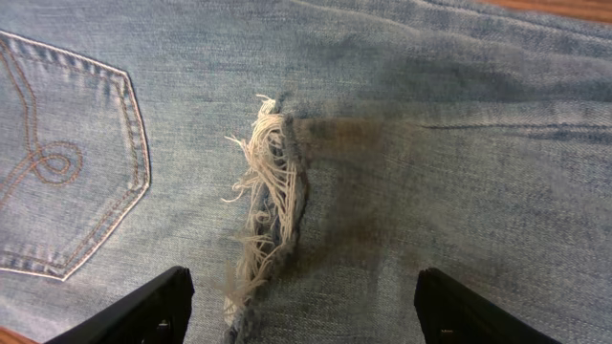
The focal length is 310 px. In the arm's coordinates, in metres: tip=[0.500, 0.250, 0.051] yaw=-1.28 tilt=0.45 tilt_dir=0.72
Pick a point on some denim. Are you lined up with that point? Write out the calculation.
Denim: pixel (472, 196)
Spot straight below the gripper: (320, 252)
Gap right in the picture: about 0.061 m
Gap up in the picture: about 0.025 m
Picture right, in the arm's axes = (cos(yaw), sin(yaw)) = (cos(-1.28), sin(-1.28)) = (0.287, -0.958)
Picture up, in the arm's axes = (-sin(yaw), cos(yaw)) = (0.958, 0.287)
Move = gap right * picture right + gap up * picture up = 0.061 * (0.287, -0.958) + 0.025 * (0.958, 0.287) = (0.041, -0.051) m
Goal = tip + move = (0.500, 0.250) + (0.041, -0.051) = (0.541, 0.199) m
Length of the move = sqrt(0.041^2 + (-0.051)^2) = 0.065 m
Lined up (within 0.02 m)? 0.065 >= 0.02, so no
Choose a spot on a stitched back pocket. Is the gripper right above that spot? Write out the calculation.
Stitched back pocket: pixel (75, 173)
Spot straight below the gripper: (320, 252)
Gap right in the picture: about -0.133 m
Gap up in the picture: about 0.031 m
Picture right, in the arm's axes = (cos(yaw), sin(yaw)) = (cos(-1.28), sin(-1.28)) = (0.287, -0.958)
Picture up, in the arm's axes = (-sin(yaw), cos(yaw)) = (0.958, 0.287)
Move = gap right * picture right + gap up * picture up = -0.133 * (0.287, -0.958) + 0.031 * (0.958, 0.287) = (-0.008, 0.136) m
Goal = tip + move = (0.500, 0.250) + (-0.008, 0.136) = (0.492, 0.386) m
Length of the move = sqrt((-0.008)^2 + 0.136^2) = 0.136 m
Lined up (within 0.02 m)? 0.136 >= 0.02, so no
